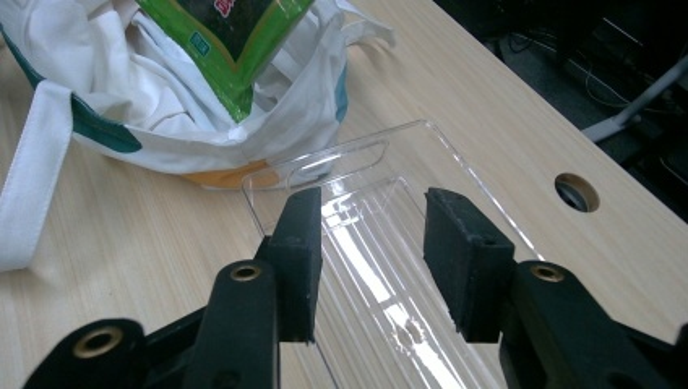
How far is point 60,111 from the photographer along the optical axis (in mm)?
230

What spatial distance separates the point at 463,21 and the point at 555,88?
52.0 cm

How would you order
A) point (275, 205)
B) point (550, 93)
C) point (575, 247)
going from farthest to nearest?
point (550, 93), point (575, 247), point (275, 205)

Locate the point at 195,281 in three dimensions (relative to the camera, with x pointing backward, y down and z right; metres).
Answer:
(-0.260, 0.065, -0.109)

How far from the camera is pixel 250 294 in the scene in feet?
0.204

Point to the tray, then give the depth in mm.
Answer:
(341, 159), 341 mm

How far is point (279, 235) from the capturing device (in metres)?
0.077

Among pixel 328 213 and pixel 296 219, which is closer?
pixel 296 219

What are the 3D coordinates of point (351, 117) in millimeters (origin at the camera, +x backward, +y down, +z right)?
(-375, -82, 8)

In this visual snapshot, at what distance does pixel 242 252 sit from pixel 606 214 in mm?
360

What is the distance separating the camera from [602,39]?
176.6 centimetres

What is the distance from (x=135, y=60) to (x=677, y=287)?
1.846ft

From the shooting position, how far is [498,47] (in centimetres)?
163.8

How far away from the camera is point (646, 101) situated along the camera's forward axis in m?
1.302

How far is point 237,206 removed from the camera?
29.8 centimetres

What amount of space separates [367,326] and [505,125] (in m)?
0.287

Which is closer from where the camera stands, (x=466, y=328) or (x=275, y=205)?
(x=466, y=328)

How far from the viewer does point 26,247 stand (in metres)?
0.220

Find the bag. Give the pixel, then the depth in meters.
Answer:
[163,104], 0.323 meters
